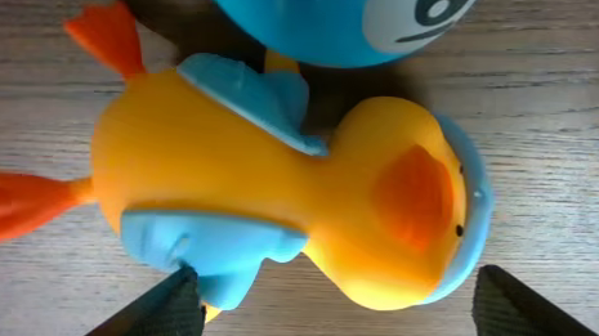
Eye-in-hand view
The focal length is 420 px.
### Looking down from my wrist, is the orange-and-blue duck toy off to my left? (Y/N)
Y

